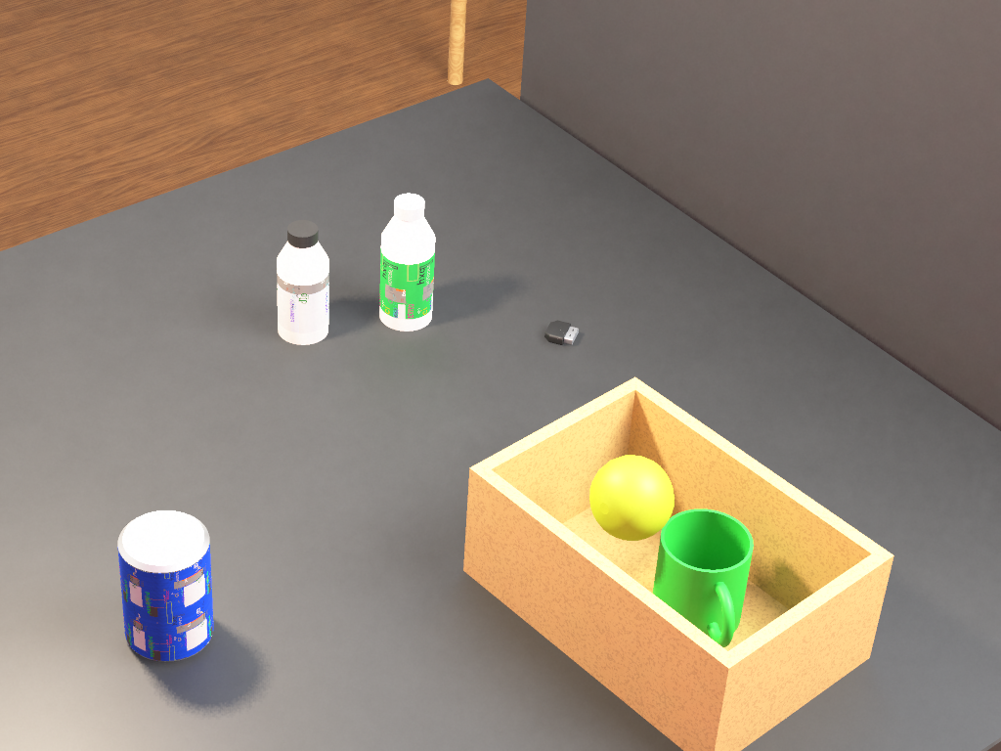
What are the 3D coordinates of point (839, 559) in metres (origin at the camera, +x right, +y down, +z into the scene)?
(0.284, 0.154, 1.723)

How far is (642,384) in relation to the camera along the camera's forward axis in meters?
1.848

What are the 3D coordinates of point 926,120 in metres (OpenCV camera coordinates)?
(0.421, -0.252, 2.034)

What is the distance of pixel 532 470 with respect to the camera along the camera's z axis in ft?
5.879

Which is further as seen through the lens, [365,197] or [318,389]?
[365,197]

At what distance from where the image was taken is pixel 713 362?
207.7 centimetres

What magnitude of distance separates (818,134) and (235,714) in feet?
2.976

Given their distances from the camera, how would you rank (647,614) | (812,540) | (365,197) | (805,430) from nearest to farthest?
(647,614) → (812,540) → (805,430) → (365,197)

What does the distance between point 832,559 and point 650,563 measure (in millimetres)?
180

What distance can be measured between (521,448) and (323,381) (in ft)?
1.046

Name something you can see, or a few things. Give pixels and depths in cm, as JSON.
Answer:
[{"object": "bottle", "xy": [407, 267], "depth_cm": 204.0}, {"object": "can", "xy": [166, 585], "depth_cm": 165.6}]

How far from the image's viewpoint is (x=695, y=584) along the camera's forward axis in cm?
171.8

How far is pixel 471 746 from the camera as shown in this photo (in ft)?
5.448

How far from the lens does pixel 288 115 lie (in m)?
3.659

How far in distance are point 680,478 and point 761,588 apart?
12.1 centimetres

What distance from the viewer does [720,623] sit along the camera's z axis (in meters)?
1.750

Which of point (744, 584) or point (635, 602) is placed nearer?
point (635, 602)

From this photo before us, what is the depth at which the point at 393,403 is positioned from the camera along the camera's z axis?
199.8cm
